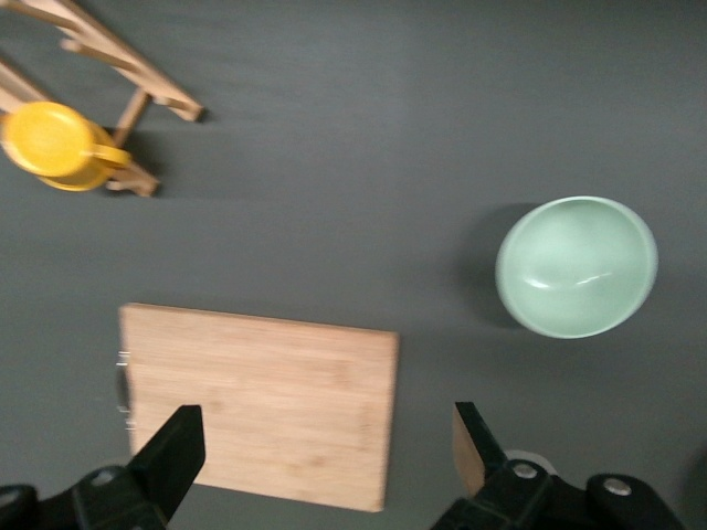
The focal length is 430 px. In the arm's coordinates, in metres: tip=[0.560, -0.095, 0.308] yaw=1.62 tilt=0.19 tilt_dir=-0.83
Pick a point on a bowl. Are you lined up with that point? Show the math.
Bowl: at (578, 262)
Going straight down, the gripper lands at: (389, 266)
Offset right in the image: about 0.192 m
Offset up in the image: about 0.010 m
Image right, in the arm's axes = (cos(yaw), sin(yaw)) = (cos(1.62), sin(1.62)) = (-0.049, 0.999)
Image up, in the arm's axes = (-sin(yaw), cos(yaw)) = (-0.999, -0.049)
Move = offset right * image right + offset up * image up = 0.192 * (-0.049, 0.999) + 0.010 * (-0.999, -0.049) = (-0.019, 0.191) m
New position = tip + move = (0.560, -0.095) + (-0.019, 0.191) = (0.541, 0.096) m
Distance to move = sqrt((-0.019)^2 + 0.191^2) = 0.192 m
Lined up (within 0.02 m)? 0.192 >= 0.02, so no
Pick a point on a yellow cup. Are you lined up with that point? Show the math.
Yellow cup: at (50, 140)
Going straight down, the gripper lands at: (389, 266)
Offset right in the image: about -0.293 m
Offset up in the image: about 0.133 m
Image right, in the arm's axes = (cos(yaw), sin(yaw)) = (cos(1.62), sin(1.62)) = (-0.049, 0.999)
Image up, in the arm's axes = (-sin(yaw), cos(yaw)) = (-0.999, -0.049)
Move = offset right * image right + offset up * image up = -0.293 * (-0.049, 0.999) + 0.133 * (-0.999, -0.049) = (-0.119, -0.299) m
New position = tip + move = (0.560, -0.095) + (-0.119, -0.299) = (0.441, -0.394) m
Distance to move = sqrt((-0.119)^2 + (-0.299)^2) = 0.322 m
Lined up (within 0.02 m)? 0.322 >= 0.02, so no
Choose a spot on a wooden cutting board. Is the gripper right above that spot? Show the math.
Wooden cutting board: at (293, 396)
Going straight down, the gripper lands at: (389, 266)
Offset right in the image: about -0.113 m
Offset up in the image: about -0.159 m
Image right, in the arm's axes = (cos(yaw), sin(yaw)) = (cos(1.62), sin(1.62)) = (-0.049, 0.999)
Image up, in the arm's axes = (-sin(yaw), cos(yaw)) = (-0.999, -0.049)
Move = offset right * image right + offset up * image up = -0.113 * (-0.049, 0.999) + (-0.159) * (-0.999, -0.049) = (0.164, -0.105) m
New position = tip + move = (0.560, -0.095) + (0.164, -0.105) = (0.724, -0.200) m
Distance to move = sqrt(0.164^2 + (-0.105)^2) = 0.195 m
Lined up (within 0.02 m)? 0.195 >= 0.02, so no
